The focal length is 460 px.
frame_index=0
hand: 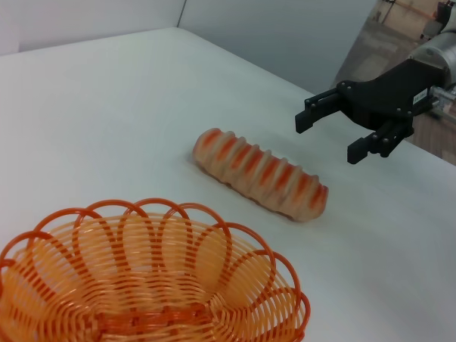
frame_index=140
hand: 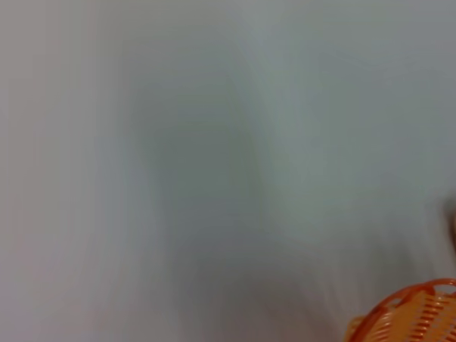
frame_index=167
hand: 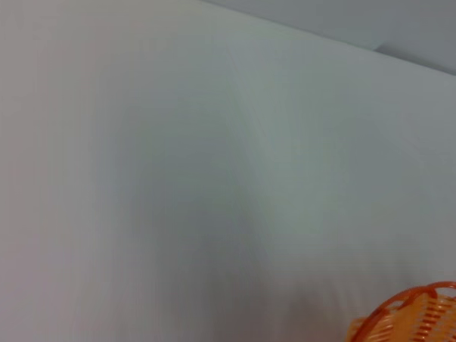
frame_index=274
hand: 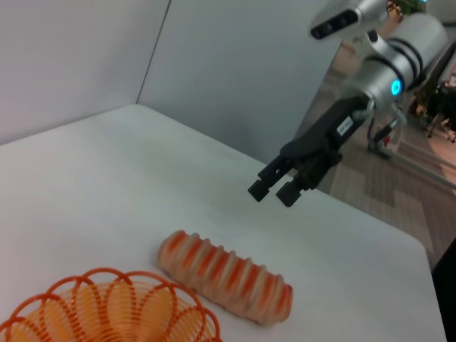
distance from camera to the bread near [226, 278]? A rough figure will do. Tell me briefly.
Depth: 44 cm.
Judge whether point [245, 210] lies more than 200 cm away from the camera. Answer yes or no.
No.
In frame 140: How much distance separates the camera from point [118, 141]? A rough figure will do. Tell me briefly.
Maybe 25 cm.
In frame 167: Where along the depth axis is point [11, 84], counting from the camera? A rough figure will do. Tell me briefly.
The depth is 23 cm.
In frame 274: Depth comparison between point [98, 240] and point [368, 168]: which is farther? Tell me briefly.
Point [368, 168] sits farther back.
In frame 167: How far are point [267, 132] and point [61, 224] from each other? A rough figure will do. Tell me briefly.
Estimated: 16 cm.
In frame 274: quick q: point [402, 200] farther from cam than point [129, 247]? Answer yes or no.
Yes.
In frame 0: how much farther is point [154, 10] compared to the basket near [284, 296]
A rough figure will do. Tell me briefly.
Around 45 cm, I think.
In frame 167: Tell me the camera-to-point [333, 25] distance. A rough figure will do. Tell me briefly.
Point [333, 25] sits about 41 cm away.
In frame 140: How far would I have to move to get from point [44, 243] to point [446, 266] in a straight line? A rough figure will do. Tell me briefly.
About 30 cm apart.
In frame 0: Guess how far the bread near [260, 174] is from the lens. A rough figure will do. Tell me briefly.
Its depth is about 44 cm.
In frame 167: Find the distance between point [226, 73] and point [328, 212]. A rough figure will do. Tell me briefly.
Around 12 cm.
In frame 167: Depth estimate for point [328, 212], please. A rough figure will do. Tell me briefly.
Its depth is about 32 cm.
